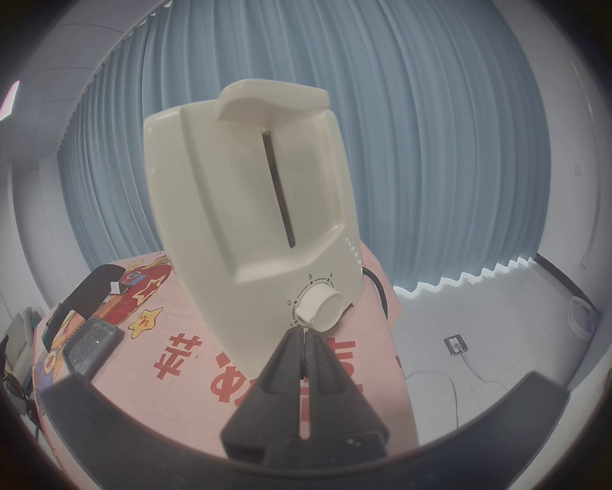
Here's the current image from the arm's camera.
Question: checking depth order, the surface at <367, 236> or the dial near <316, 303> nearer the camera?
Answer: dial near <316, 303>

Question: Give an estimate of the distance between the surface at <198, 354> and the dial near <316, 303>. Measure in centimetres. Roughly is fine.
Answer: 13

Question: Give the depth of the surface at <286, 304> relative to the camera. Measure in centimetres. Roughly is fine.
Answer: 9

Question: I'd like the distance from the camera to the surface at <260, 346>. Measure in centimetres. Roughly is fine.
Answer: 8

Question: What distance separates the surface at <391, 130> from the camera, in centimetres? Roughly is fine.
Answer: 64

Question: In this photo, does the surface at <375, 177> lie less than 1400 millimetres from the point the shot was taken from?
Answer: Yes

